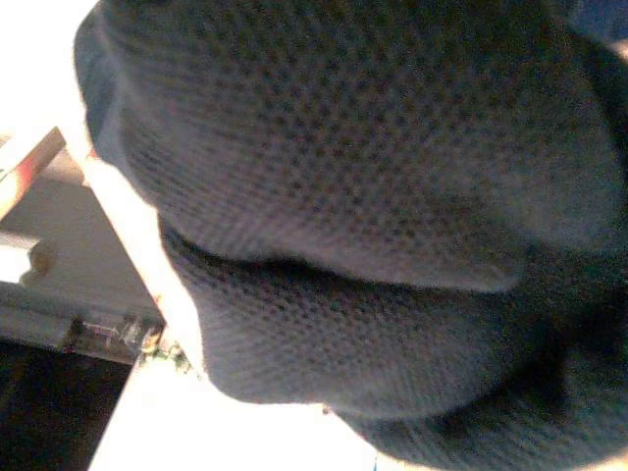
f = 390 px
Range to the point at (217, 98)? Reply in plain English.
The point at (217, 98) appears at a camera distance of 5.3 cm.
How far off is the point at (264, 131) from whoever took this picture? Reply in plain English.
The point at (264, 131) appears at a camera distance of 5.4 cm.
Camera-to-point at (405, 57) range? Reply in plain English.
The distance from the camera to the point at (405, 57) comes out to 5.1 cm.
i need the depth for the point at (228, 120)
Reply in plain English.
Relative to the camera, the point at (228, 120) sits at a depth of 5.3 cm.
what is distance of the point at (197, 82) to the camera
Reply in plain English.
The z-distance from the camera to the point at (197, 82) is 5.1 cm.
